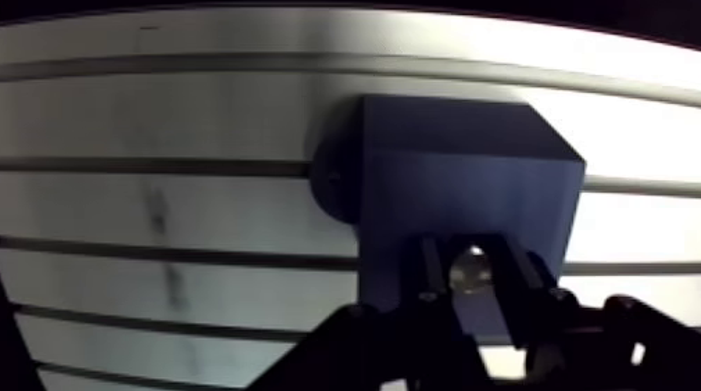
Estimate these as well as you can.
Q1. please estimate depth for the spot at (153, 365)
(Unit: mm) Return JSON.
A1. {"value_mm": 303}

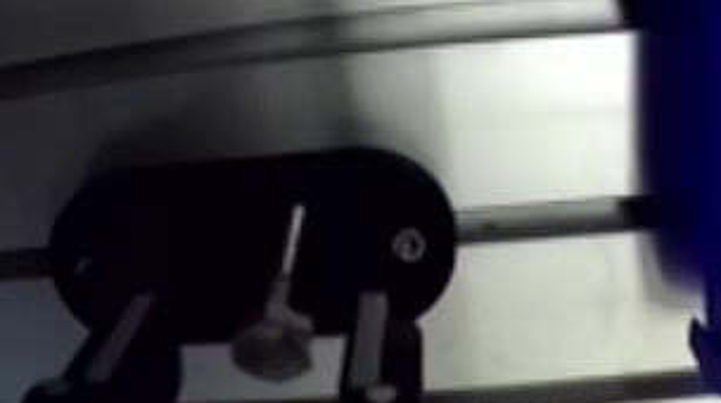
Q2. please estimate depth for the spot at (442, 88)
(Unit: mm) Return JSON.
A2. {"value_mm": 212}

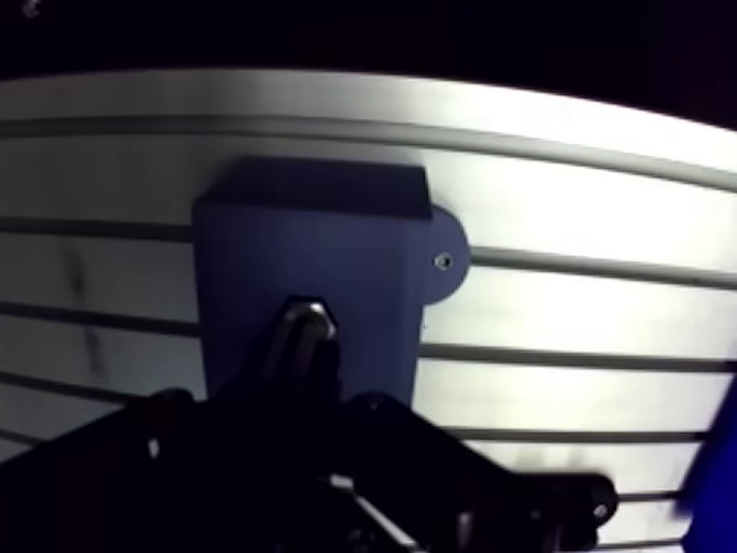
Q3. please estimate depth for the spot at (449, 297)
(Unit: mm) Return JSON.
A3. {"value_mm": 252}

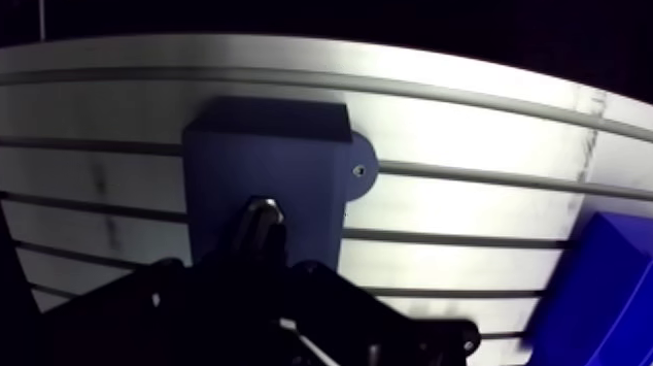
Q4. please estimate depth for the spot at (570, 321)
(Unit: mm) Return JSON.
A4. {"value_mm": 259}

